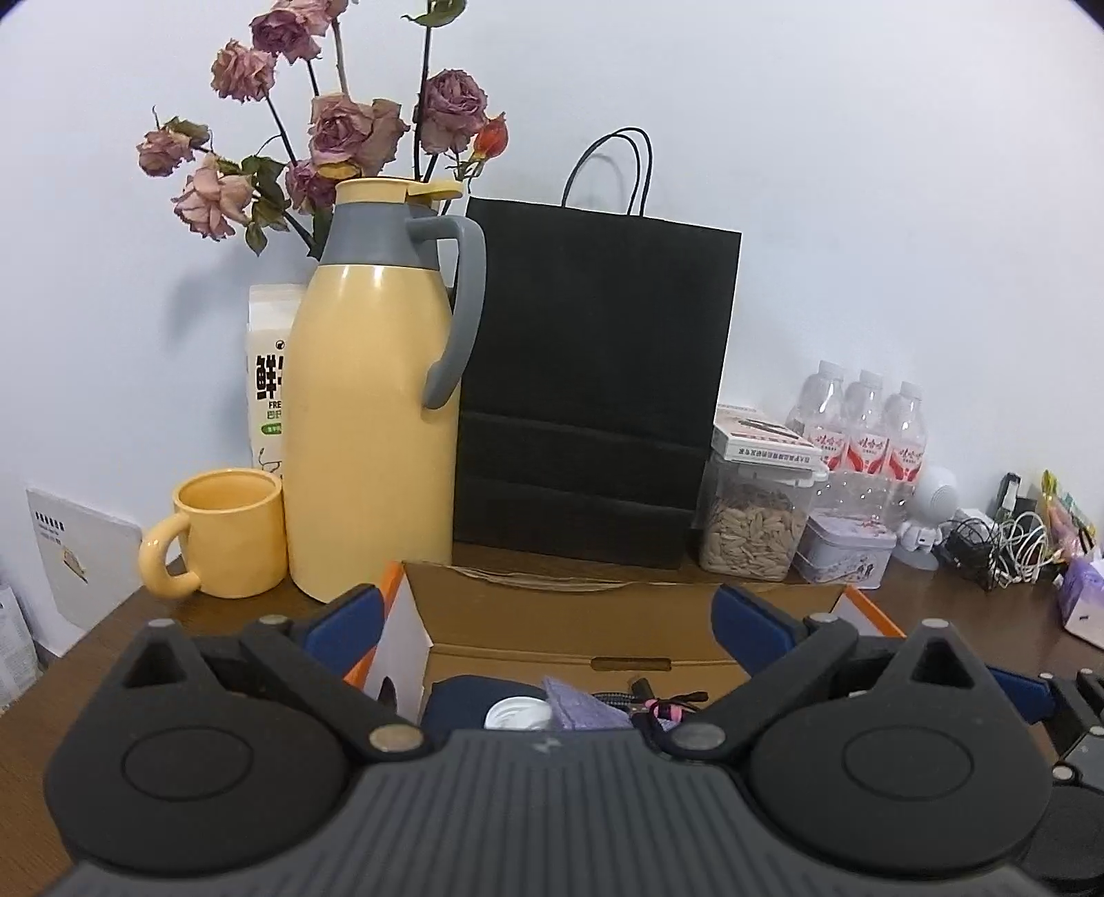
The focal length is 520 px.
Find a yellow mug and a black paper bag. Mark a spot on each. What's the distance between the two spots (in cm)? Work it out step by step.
Yellow mug: at (228, 521), depth: about 32.2 cm
Black paper bag: at (592, 378), depth: about 46.0 cm
Offset in the image plane: about 29.8 cm
Depth offset = 46.0 - 32.2 = 13.8 cm
Total distance = sqrt(offset in the image plane^2 + depth offset^2) = sqrt(29.8^2 + 13.8^2) = 32.8 cm
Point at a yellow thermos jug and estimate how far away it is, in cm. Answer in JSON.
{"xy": [377, 350], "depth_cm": 31.7}
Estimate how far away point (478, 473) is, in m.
0.486
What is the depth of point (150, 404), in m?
0.602
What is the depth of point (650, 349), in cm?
44.6
